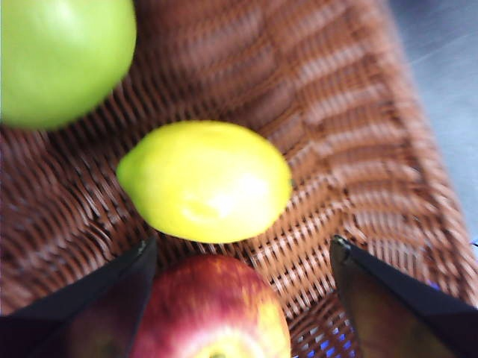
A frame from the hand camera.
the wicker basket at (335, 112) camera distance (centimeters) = 19.1
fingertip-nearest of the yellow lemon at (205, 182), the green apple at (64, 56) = yellow lemon
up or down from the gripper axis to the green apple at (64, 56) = up
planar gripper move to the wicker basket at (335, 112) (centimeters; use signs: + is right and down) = (5.1, -4.0)
